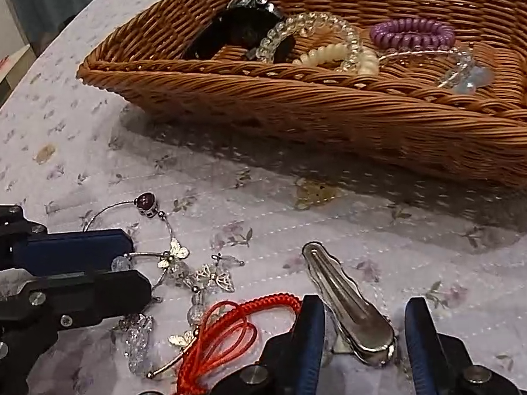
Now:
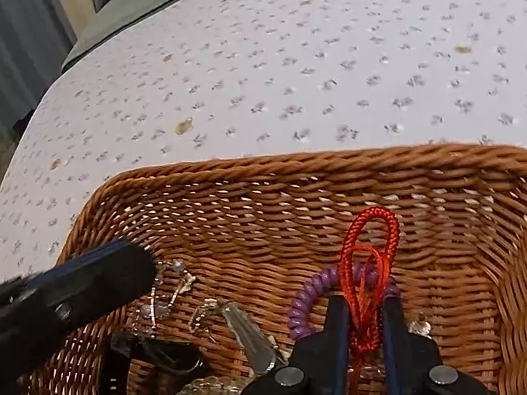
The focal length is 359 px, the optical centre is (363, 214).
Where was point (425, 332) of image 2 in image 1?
[471, 62]
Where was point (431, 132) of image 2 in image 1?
hidden
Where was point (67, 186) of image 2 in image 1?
hidden
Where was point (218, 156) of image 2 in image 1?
out of view
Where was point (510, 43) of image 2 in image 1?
out of view
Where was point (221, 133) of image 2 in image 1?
out of view
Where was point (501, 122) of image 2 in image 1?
out of view
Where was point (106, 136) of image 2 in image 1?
out of view
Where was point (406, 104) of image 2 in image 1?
out of view
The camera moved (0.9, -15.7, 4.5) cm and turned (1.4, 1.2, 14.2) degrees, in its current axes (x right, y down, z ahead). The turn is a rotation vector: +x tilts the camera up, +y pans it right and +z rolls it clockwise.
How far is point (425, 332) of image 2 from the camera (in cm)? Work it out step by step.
Match in image 1: (471, 62)
Lens distortion: too large to triangulate
Depth by eye ≈ 15.9 cm
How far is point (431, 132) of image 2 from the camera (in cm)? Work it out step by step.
Match in image 1: hidden, so can't triangulate
Depth by eye ≈ 24.9 cm
